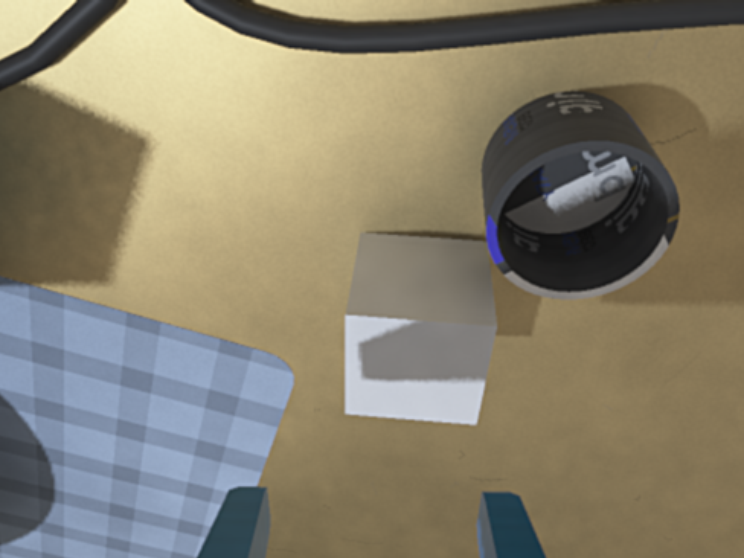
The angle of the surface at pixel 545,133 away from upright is 1°.
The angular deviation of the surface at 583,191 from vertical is 90°.
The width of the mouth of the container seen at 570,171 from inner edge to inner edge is 32 millimetres.
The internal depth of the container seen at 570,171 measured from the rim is 22 millimetres.
